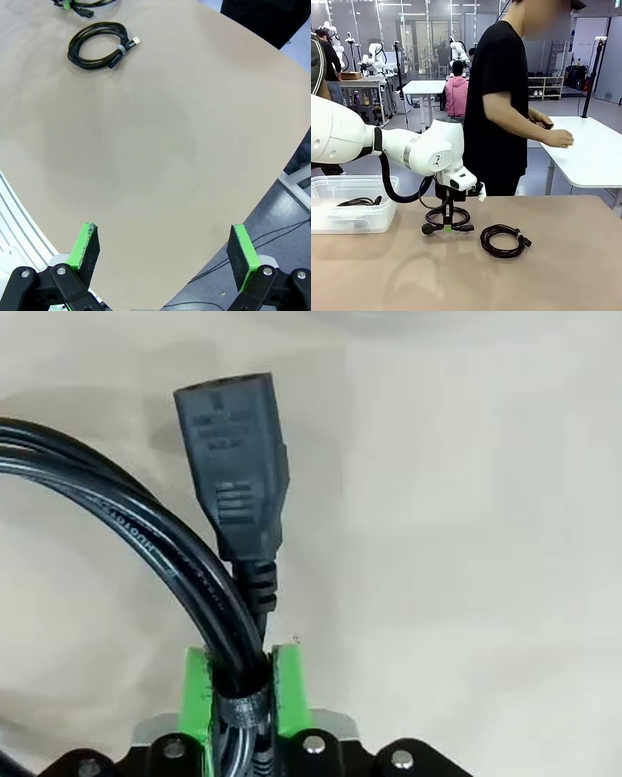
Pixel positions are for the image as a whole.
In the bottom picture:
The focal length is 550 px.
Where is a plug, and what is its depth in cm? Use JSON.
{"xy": [234, 461], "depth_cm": 12.1}
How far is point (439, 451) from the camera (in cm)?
15.8
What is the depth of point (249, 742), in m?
0.140
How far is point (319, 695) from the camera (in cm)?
19.5
